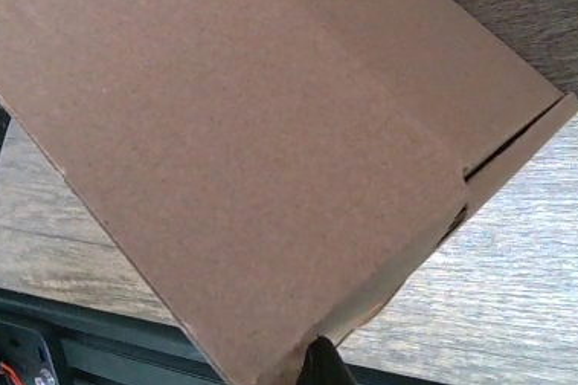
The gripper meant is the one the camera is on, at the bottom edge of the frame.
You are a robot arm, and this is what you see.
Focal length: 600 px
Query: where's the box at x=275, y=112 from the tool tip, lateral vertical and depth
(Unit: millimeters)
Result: Left: 3 millimetres, up: 37 millimetres, forward: 20 millimetres.
